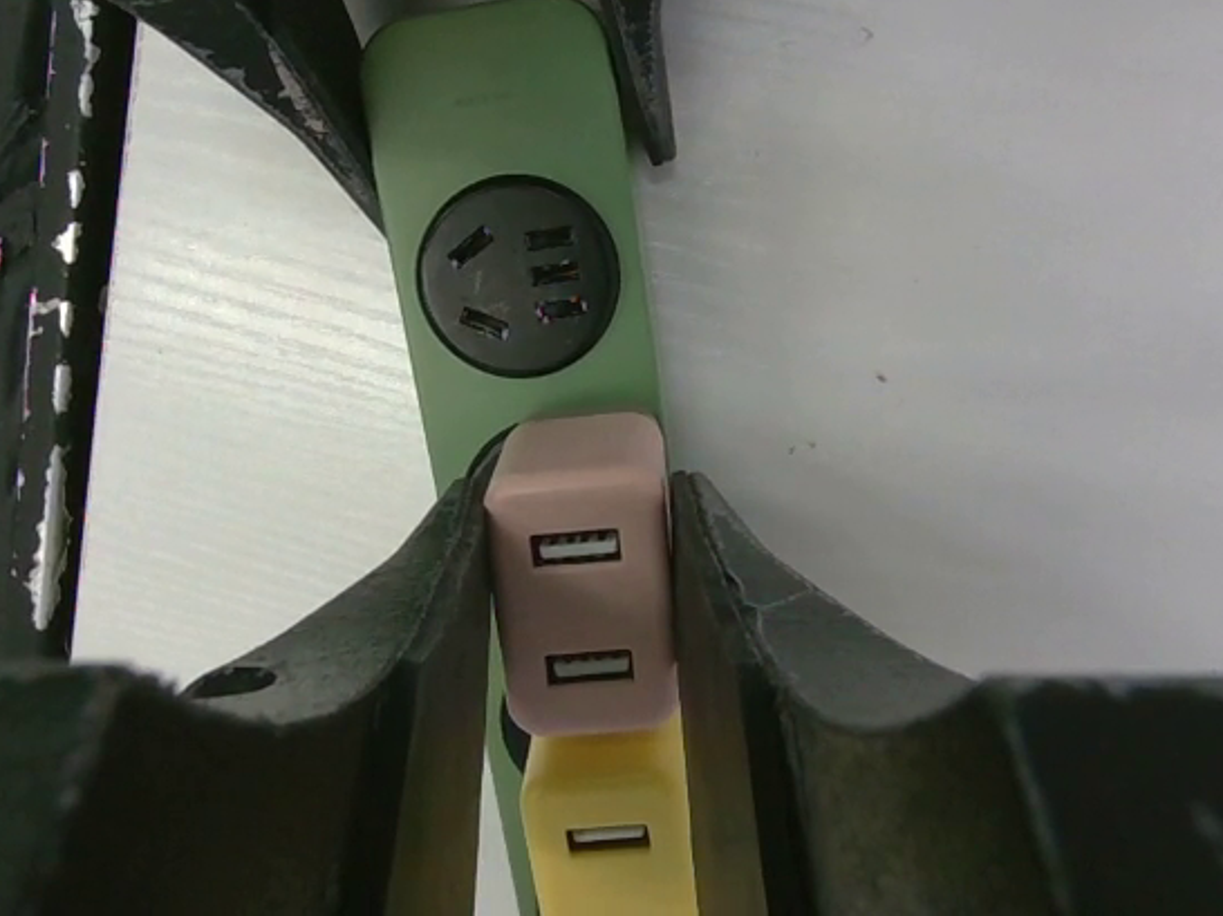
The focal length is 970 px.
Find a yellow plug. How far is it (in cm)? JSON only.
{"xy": [601, 798], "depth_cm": 14.5}
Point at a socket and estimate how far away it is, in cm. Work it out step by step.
Pixel: (516, 249)
Edges: (517, 175), (517, 377)
Apparent size = 377 - 175 = 202 px
Physical size ≈ 3.6 cm
Depth = focal length × physical size / apparent size = 970 × 3.6 / 202 = 17.3 cm
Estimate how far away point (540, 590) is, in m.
0.14
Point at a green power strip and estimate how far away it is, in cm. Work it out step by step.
Pixel: (489, 92)
Edges: (393, 259), (633, 212)
Apparent size = √((633 - 393)² + (259 - 212)²) = 245 px
Physical size ≈ 4.5 cm
Depth = focal length × physical size / apparent size = 970 × 4.5 / 245 = 17.8 cm
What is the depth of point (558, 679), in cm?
13.9
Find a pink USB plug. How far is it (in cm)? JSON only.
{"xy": [574, 491], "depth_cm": 13.3}
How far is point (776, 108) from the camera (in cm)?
19.9
